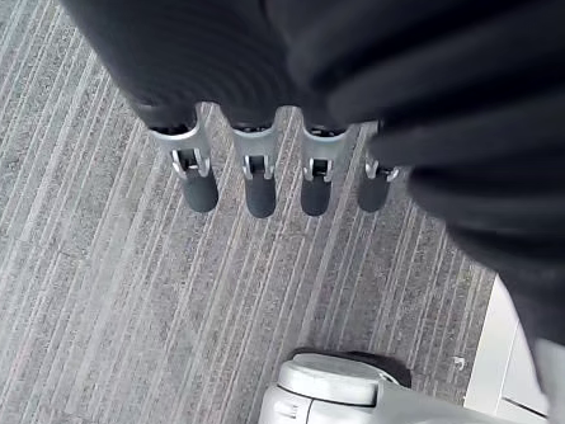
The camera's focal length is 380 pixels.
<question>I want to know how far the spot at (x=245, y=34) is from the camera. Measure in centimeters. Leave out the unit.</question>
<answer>7.5</answer>
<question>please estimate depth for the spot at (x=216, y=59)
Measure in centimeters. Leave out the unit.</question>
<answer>8.3</answer>
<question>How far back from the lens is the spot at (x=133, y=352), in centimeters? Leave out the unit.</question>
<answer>57.8</answer>
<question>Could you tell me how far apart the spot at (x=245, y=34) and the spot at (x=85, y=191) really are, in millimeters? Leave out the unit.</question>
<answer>596</answer>
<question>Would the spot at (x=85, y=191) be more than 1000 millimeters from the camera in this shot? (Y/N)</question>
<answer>N</answer>
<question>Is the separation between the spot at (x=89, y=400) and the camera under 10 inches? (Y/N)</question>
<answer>N</answer>
